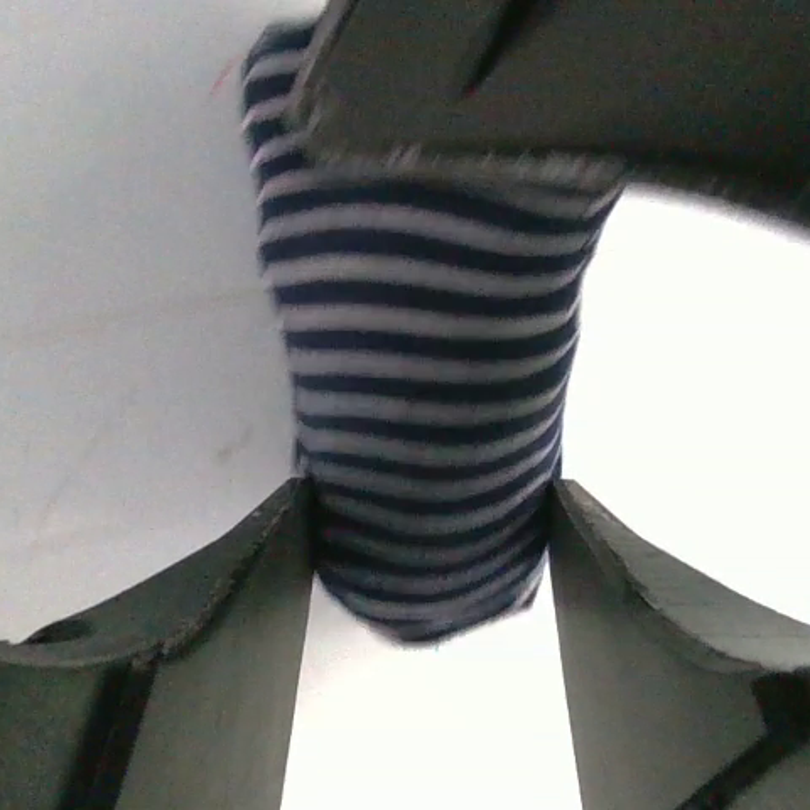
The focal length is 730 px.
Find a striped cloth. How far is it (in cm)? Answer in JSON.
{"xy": [421, 270], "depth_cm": 10.8}
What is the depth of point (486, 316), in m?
0.110
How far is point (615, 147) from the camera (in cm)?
7.7
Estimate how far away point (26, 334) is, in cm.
13.2
